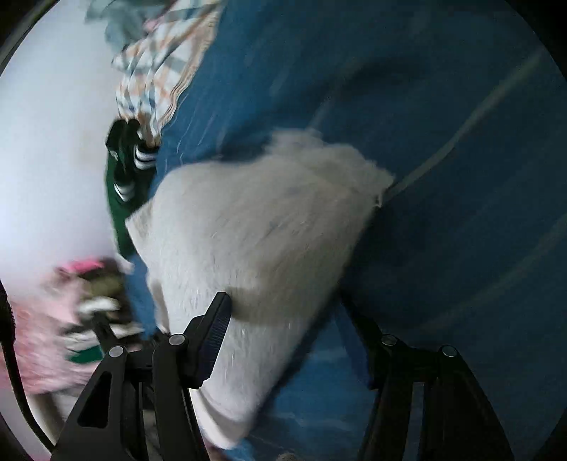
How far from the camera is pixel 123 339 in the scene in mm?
1549

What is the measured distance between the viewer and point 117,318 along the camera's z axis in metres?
1.593

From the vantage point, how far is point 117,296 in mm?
1670

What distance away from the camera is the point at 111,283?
5.561ft

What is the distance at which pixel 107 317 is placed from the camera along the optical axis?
1508 mm

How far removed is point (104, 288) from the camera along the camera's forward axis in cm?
163.3
